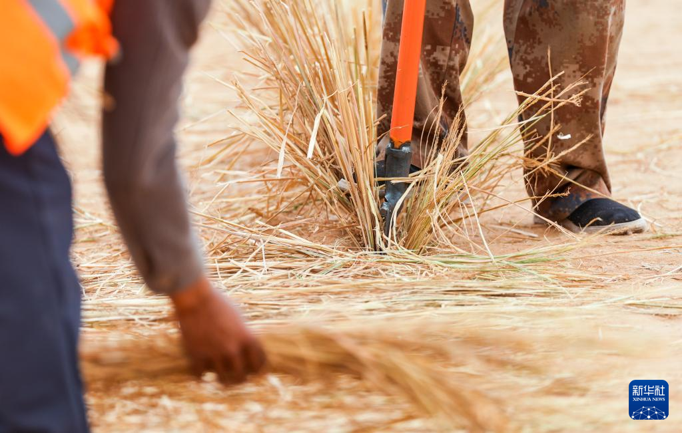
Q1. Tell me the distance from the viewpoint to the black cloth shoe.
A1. The z-distance from the camera to the black cloth shoe is 9.0 ft.

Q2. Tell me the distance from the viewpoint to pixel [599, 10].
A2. The z-distance from the camera to pixel [599, 10] is 8.8 ft.

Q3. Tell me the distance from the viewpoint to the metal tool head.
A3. The z-distance from the camera to the metal tool head is 8.3 ft.

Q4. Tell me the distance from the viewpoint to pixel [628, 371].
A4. The z-distance from the camera to pixel [628, 371] is 6.5 ft.

